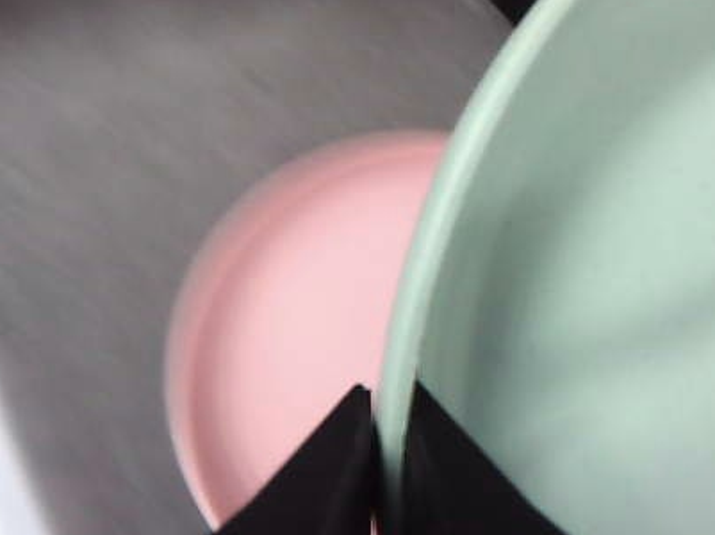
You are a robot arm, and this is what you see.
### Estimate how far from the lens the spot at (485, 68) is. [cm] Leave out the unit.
40.5

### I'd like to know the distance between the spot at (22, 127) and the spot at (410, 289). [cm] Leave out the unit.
32.2

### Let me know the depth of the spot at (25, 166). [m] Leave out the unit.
0.365

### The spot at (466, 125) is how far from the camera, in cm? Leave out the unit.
10.1

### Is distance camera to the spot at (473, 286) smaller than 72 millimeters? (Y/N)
N.

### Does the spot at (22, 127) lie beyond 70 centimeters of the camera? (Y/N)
N.

